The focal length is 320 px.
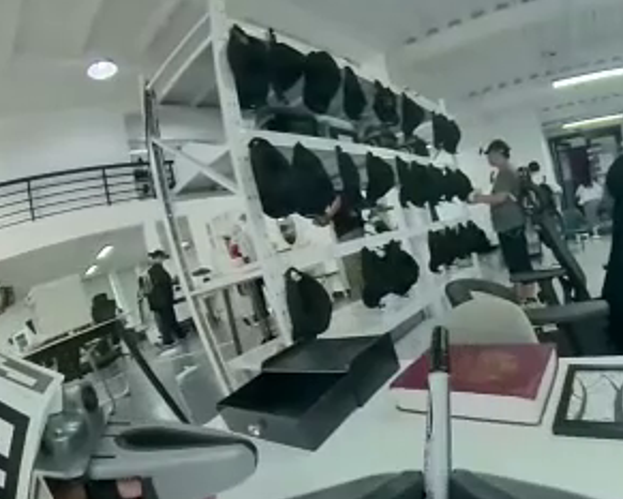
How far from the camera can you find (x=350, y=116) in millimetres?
1473

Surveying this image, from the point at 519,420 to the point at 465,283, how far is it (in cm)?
152.4

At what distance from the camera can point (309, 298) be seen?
1020 millimetres

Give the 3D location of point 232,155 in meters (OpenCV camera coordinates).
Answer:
(-0.245, -0.284, 1.042)

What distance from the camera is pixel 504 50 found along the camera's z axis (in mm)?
2992

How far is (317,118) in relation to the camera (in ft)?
5.26

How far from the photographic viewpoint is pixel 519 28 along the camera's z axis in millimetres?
2397

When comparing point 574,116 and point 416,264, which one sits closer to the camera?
point 416,264

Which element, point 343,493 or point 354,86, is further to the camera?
point 354,86

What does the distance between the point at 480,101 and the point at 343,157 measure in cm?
411.5

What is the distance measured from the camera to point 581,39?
253.5cm

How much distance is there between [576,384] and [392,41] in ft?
11.53

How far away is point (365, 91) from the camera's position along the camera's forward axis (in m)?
1.53

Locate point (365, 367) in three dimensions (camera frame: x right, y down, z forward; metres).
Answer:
(0.081, 0.194, 0.514)

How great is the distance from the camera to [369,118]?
163.3 centimetres

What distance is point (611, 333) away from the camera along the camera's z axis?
2.406ft

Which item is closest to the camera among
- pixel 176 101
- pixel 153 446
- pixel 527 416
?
pixel 153 446

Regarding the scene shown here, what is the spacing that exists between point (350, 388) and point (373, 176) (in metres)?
1.11

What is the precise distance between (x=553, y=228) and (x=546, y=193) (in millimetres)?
203

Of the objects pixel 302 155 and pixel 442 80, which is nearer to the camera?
pixel 302 155

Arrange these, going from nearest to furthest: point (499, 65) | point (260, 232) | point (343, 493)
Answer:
point (343, 493) < point (260, 232) < point (499, 65)

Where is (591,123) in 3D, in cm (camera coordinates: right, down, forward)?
(375.7, -208.3, 344.7)

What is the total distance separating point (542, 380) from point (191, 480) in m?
0.37
